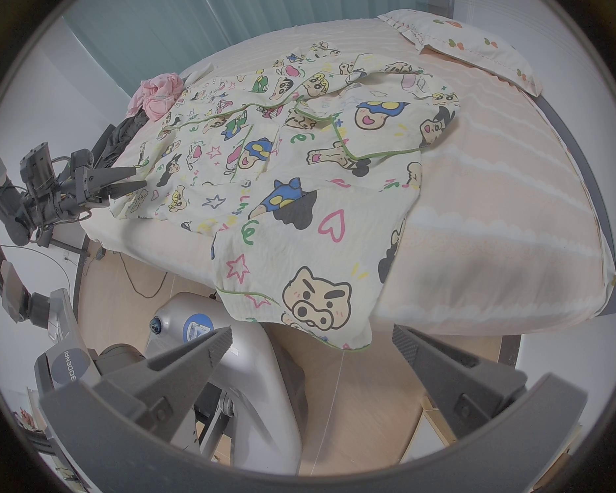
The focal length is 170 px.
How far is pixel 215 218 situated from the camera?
0.150 m

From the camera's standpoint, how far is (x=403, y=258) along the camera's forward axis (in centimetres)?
11.9

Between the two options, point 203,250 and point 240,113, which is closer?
point 203,250

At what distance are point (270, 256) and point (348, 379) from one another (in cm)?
53.9

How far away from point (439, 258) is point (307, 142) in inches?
5.97

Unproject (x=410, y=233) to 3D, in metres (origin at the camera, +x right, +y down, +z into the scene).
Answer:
(0.079, -0.010, 0.120)

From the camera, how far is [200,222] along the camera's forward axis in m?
0.153

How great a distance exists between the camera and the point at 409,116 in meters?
0.110

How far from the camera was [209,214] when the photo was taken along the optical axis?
157 millimetres

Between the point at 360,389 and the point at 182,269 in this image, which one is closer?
the point at 182,269

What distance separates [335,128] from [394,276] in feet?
0.454

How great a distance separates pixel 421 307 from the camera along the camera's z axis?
115 millimetres

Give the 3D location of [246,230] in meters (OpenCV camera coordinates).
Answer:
(-0.049, -0.013, 0.131)

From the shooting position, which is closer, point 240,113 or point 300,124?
point 300,124

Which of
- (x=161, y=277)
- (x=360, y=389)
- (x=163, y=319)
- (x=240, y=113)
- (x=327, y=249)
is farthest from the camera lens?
(x=161, y=277)

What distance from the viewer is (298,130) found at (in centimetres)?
15.7

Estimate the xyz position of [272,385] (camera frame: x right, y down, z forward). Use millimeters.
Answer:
(-71, 280, 280)

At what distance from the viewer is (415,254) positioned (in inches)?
4.61

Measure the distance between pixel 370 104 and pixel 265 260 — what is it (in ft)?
0.540

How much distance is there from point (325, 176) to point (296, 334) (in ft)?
1.708

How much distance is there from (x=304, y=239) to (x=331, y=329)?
0.066 meters

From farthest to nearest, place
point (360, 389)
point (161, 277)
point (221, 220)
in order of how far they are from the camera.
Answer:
point (161, 277), point (360, 389), point (221, 220)

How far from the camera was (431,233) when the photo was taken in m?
0.116
